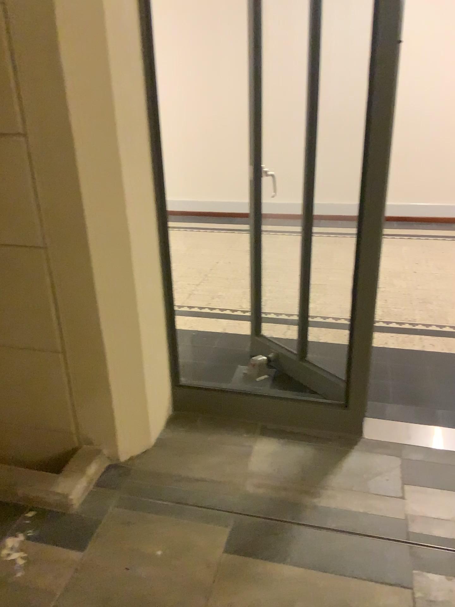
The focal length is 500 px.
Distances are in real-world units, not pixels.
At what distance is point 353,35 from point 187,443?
1.72m

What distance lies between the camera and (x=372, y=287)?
1.95 m

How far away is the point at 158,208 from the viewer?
203 centimetres

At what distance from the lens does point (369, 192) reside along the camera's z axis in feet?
6.08

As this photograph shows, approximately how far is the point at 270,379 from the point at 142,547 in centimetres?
112

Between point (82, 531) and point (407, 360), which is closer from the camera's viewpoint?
point (82, 531)

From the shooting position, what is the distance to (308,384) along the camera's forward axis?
2.32 meters

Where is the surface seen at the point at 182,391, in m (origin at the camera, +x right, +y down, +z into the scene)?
(-0.22, 0.47, 2.49)

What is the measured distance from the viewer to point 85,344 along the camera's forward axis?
1947mm

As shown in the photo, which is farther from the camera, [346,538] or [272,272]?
[272,272]

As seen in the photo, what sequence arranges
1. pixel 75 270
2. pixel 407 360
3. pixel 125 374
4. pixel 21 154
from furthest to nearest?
pixel 407 360
pixel 125 374
pixel 75 270
pixel 21 154

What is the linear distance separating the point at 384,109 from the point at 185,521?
5.29 ft

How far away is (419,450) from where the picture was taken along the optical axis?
2111 mm

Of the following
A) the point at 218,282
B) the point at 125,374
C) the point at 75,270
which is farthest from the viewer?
the point at 218,282

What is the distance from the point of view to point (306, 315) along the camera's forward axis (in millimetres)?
2508

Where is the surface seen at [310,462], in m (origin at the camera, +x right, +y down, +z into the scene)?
(0.35, 0.68, 2.07)

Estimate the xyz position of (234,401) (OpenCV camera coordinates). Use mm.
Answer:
(38, 488, 2365)

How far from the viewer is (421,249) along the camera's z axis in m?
4.73

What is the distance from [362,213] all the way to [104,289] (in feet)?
3.30

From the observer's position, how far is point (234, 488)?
195 cm

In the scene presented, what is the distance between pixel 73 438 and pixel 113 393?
1.11 ft

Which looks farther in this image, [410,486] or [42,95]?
[410,486]

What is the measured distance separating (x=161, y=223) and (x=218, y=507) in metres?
1.13
